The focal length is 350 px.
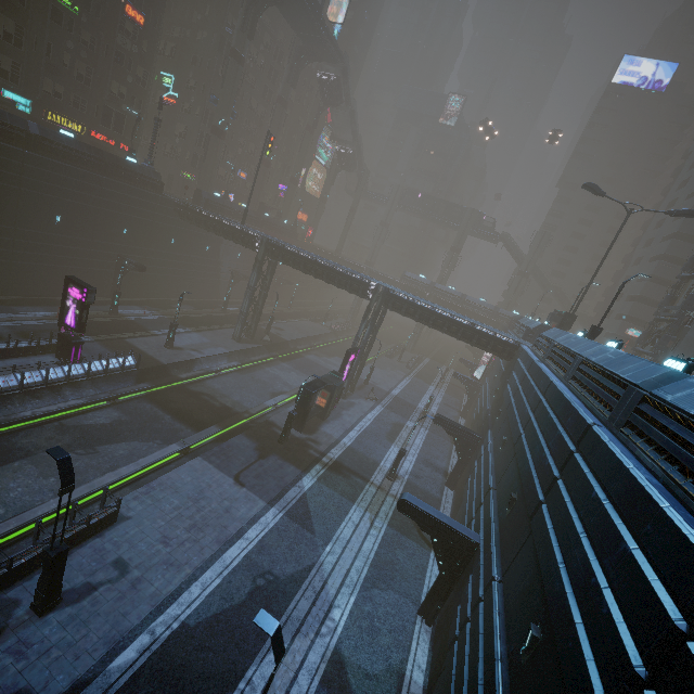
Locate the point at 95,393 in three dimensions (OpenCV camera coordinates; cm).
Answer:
(-1687, 310, 2331)

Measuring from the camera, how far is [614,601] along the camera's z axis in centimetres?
604

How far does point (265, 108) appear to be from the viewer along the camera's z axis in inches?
2355

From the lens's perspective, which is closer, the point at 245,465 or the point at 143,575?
the point at 143,575

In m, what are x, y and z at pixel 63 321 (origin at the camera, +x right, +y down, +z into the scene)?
(-18.58, -1.67, 22.73)

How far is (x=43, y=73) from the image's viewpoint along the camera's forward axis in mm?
32875

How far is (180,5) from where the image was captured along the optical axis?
49.2 m

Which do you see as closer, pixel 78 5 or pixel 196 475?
pixel 196 475

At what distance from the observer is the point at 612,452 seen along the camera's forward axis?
8.12 meters

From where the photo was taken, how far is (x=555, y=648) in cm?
715

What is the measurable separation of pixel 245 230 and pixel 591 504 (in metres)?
36.3

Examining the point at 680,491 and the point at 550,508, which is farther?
the point at 550,508

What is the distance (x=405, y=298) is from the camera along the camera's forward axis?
102 feet

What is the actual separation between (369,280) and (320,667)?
25.9 m

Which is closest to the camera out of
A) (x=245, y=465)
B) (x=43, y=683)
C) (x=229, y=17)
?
(x=43, y=683)

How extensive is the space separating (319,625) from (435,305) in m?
25.2

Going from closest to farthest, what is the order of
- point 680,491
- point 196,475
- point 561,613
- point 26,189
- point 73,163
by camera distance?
point 680,491
point 561,613
point 196,475
point 26,189
point 73,163

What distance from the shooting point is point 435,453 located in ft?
103

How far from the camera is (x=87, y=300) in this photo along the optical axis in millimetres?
21656

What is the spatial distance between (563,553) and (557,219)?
87.2 m

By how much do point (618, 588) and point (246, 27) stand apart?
192 ft

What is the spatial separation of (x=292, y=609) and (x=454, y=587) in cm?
690

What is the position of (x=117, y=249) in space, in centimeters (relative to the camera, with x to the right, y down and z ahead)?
(-2388, -1010, 3612)
